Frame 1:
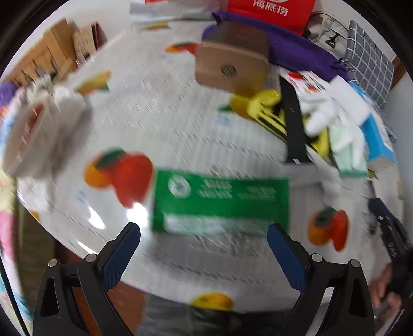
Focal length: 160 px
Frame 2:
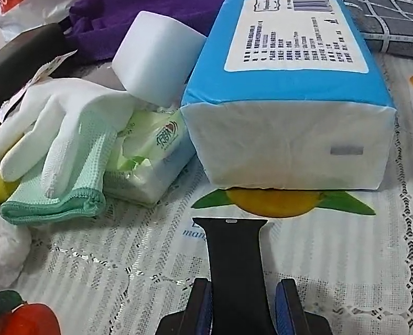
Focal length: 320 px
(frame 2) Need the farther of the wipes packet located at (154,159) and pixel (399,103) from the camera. That's pixel (399,103).
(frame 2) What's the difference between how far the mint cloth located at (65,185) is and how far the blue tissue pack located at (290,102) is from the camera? Approximately 27 mm.
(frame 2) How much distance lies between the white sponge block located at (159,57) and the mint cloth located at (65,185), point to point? roughly 86 mm
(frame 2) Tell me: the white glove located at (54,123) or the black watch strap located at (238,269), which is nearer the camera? It looks like the black watch strap is nearer.
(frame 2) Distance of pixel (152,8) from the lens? The camera is 422 mm from pixel (152,8).
